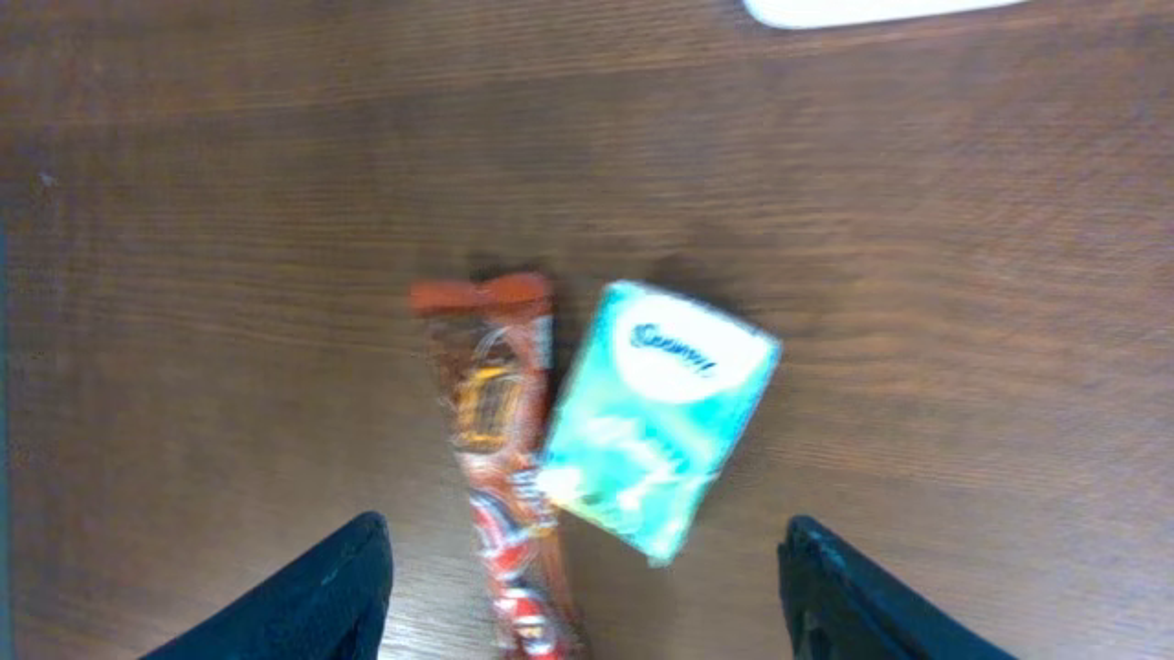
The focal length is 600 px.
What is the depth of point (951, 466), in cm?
17.9
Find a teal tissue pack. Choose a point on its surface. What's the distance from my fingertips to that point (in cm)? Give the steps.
Where the fingertips would meet: at (580, 546), depth ≈ 9.5 cm
Teal tissue pack: at (674, 363), depth ≈ 17.7 cm
Forward = object depth - fingertip depth = 17.7 - 9.5 = 8.2 cm
Right of the fingertips ≈ 2.8 cm
Down from the fingertips ≈ -2.4 cm
Distance = √(forward² + right² + down²) = √(8.2² + 2.8² + (-2.4)²) = 9.0 cm
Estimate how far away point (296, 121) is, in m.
0.264
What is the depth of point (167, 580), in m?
0.295
